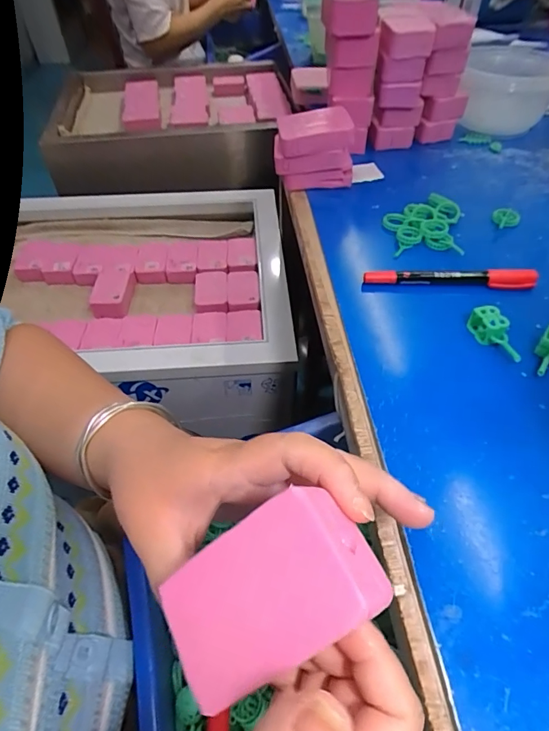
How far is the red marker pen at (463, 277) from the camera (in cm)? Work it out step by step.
Edges: (362, 279), (538, 279)
Actual span across the view ≈ 14.4 cm
Apparent span = 538 - 362 = 176 px
Focal length ≈ 440 px
Distance from the camera = focal length × actual span / apparent span = 440 × 14.4 / 176 = 36.0 cm
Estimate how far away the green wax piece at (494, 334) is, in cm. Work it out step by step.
Edges: (473, 308), (520, 361)
Actual span across the view ≈ 5.0 cm
Apparent span = √((520 - 473)² + (361 - 308)²) = 71 px
Distance from the camera = focal length × actual span / apparent span = 440 × 5.0 / 71 = 31.0 cm
